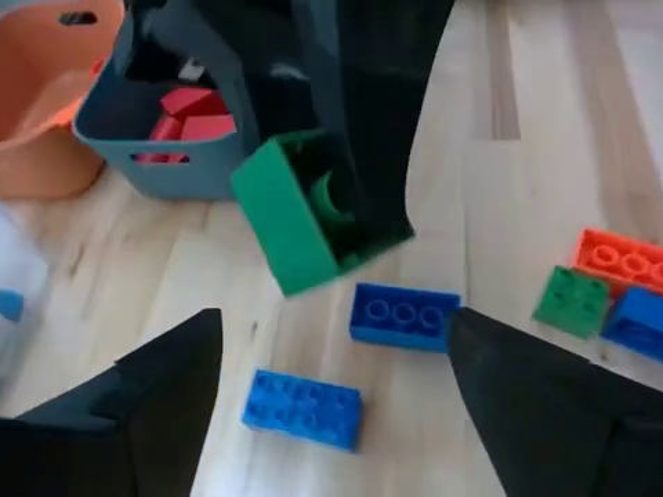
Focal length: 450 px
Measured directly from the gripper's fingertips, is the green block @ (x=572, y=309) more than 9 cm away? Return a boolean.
True
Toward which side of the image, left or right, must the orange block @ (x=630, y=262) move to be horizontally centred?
Left
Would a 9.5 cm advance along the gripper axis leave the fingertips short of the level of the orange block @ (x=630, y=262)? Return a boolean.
True
